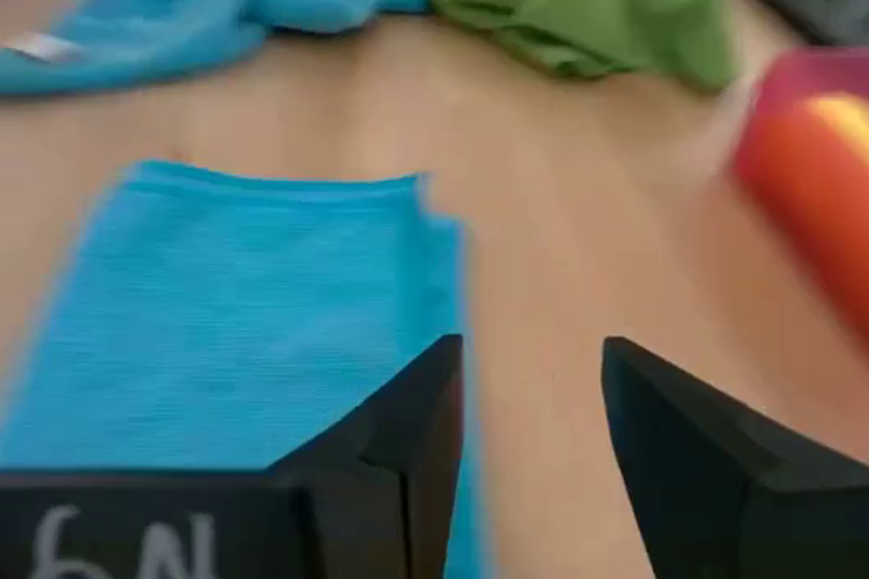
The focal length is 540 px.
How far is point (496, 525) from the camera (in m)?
0.18
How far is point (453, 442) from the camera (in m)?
0.09
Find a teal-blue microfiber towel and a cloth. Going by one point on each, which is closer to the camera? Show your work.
Teal-blue microfiber towel: pixel (254, 294), depth ≈ 22.5 cm
Cloth: pixel (601, 29), depth ≈ 36.1 cm
Depths: 22.5 < 36.1
Closer: teal-blue microfiber towel
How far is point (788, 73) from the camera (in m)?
0.29
